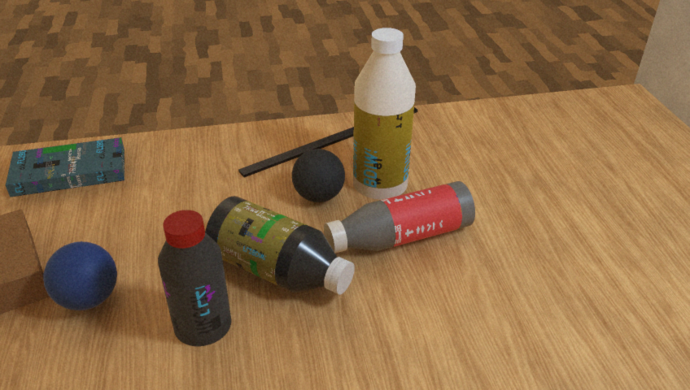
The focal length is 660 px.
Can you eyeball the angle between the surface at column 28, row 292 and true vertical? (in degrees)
0°.
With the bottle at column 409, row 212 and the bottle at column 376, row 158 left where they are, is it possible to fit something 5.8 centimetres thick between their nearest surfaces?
No.
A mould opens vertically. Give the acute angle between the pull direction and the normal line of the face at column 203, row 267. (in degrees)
63°.
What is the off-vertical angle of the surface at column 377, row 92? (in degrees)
27°.
